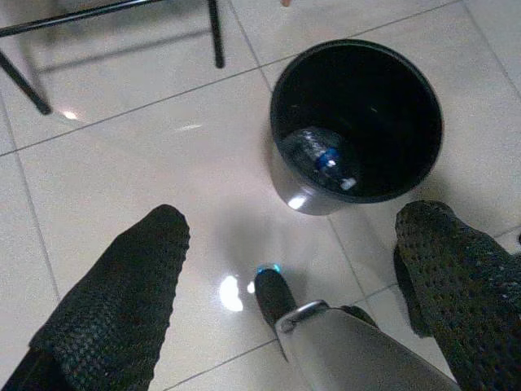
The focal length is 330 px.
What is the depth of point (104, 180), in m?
0.675
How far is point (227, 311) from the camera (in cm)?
63.2
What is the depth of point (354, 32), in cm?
79.0
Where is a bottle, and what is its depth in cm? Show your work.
Location: (321, 152)
Opposite edges: (298, 129), (354, 186)
Span in the image = √((354 - 298)² + (186 - 129)²) = 80 px
Physical span ≈ 16.4 cm
Distance = focal length · physical span / span in the image = 330 · 16.4 / 80 = 67.6 cm
